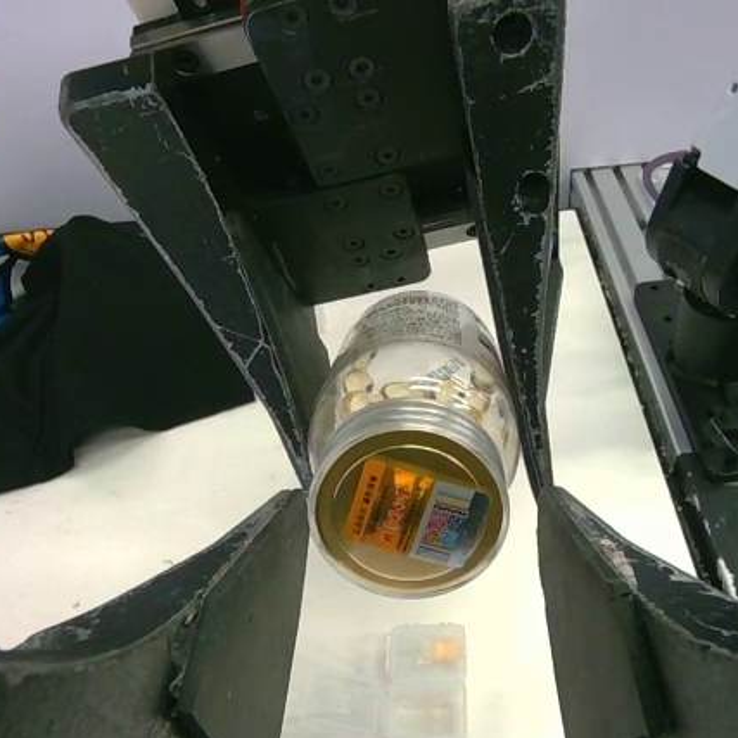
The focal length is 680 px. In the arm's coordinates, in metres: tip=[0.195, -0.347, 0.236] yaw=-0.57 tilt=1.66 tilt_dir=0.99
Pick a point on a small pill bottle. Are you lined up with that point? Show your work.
Small pill bottle: pixel (413, 441)
Going straight down, the gripper lands at: (419, 500)
Error right in the picture ≈ 0.003 m
Error up in the picture ≈ -0.006 m, ignoring height (the point only appears above the landing spot because of the viewpoint)
Picture right, in the arm's axes = (cos(yaw), sin(yaw)) = (cos(-0.57), sin(-0.57)) = (0.842, -0.540)
Picture up, in the arm's axes = (-sin(yaw), cos(yaw)) = (0.540, 0.842)
Move = error right · picture right + error up · picture up = 0.003 · (0.842, -0.540) + (-0.006) · (0.540, 0.842) = (-0.001, -0.007) m
New position = tip + move = (0.195, -0.347) + (-0.001, -0.007) = (0.194, -0.354) m
Length of the move = √((-0.001)² + (-0.007)²) = 0.007 m
Lined up (within 0.02 m)? 0.007 < 0.02, so yes
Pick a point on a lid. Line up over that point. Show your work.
Lid: pixel (410, 496)
Going straight down, the gripper lands at: (419, 500)
Error right in the picture ≈ 0.000 m
Error up in the picture ≈ -0.012 m
Picture right, in the arm's axes = (cos(yaw), sin(yaw)) = (cos(-0.57), sin(-0.57)) = (0.842, -0.540)
Picture up, in the arm's axes = (-sin(yaw), cos(yaw)) = (0.540, 0.842)
Move = error right · picture right + error up · picture up = 0.000 · (0.842, -0.540) + (-0.012) · (0.540, 0.842) = (-0.006, -0.010) m
New position = tip + move = (0.195, -0.347) + (-0.006, -0.010) = (0.189, -0.357) m
Length of the move = √((-0.006)² + (-0.010)²) = 0.012 m
Lined up before the move (within 0.02 m)? 0.012 < 0.02, so yes
